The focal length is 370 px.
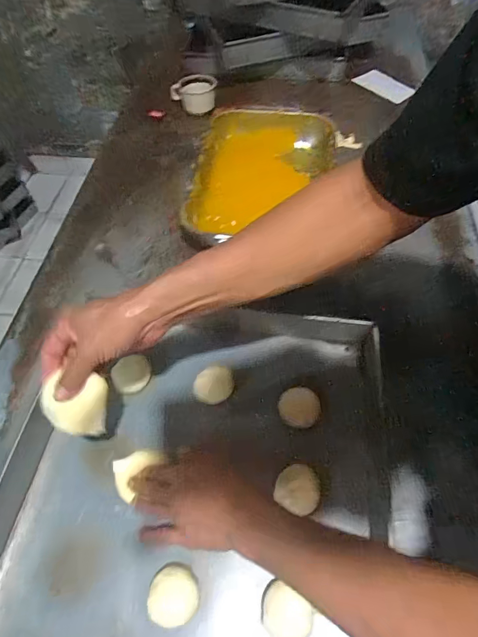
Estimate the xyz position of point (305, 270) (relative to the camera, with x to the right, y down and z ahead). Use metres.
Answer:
(0.066, -0.047, 0.367)

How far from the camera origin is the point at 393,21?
1.034m

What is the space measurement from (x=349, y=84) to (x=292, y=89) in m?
0.157

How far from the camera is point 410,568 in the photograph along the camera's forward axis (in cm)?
29.4

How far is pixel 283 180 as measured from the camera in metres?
0.862

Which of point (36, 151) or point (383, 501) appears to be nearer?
point (383, 501)

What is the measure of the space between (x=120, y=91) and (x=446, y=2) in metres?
1.332

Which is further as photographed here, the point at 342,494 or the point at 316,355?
the point at 316,355

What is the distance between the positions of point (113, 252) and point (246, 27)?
2.398 feet

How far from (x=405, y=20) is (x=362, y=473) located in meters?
1.235

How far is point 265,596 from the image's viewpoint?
0.417 metres

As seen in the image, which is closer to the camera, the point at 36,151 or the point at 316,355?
the point at 316,355

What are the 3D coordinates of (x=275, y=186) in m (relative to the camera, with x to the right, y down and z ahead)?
(0.084, -0.306, 0.865)

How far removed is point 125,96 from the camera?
177.1cm

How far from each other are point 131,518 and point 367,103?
1119mm

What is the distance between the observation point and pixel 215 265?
0.357 meters

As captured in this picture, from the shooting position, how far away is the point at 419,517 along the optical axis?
1.504 ft

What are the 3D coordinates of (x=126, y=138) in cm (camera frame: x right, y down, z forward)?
(-26.3, -42.3, 87.5)

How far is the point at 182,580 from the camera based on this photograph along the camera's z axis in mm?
413

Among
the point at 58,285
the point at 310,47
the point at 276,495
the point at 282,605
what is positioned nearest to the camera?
the point at 282,605

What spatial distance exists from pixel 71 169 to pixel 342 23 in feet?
5.172

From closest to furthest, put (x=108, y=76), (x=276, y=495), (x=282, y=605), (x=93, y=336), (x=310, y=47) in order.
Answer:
1. (x=93, y=336)
2. (x=282, y=605)
3. (x=276, y=495)
4. (x=310, y=47)
5. (x=108, y=76)

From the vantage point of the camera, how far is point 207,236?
63.4 cm
